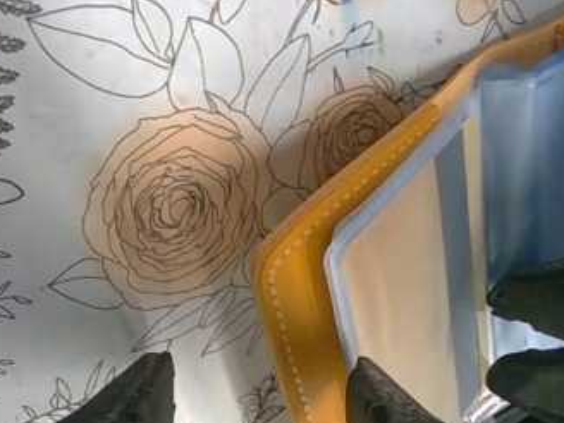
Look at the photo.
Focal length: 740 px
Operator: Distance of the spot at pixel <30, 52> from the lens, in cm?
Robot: About 11.5 centimeters
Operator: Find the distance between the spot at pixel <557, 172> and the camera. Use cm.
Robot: About 18.2 centimeters
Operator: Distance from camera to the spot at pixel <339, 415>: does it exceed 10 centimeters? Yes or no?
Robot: Yes
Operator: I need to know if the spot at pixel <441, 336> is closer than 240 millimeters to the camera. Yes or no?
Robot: Yes
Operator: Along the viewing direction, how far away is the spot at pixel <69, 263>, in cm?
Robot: About 13.2 centimeters
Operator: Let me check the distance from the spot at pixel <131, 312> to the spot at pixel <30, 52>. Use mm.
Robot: About 53 millimeters
